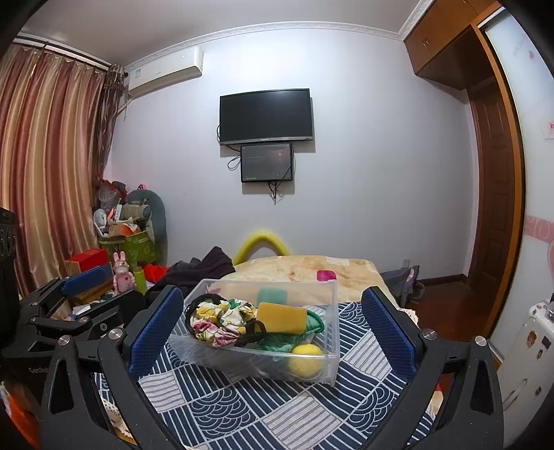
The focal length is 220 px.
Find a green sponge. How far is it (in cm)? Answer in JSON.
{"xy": [271, 296], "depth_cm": 37.6}
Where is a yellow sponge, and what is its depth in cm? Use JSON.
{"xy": [282, 317], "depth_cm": 25.6}
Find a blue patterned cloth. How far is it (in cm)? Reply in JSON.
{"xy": [259, 408], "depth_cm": 19.7}
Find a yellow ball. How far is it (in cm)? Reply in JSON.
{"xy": [306, 362], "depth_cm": 21.2}
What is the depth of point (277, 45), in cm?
134.9
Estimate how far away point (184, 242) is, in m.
1.82
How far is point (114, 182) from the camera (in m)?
1.59
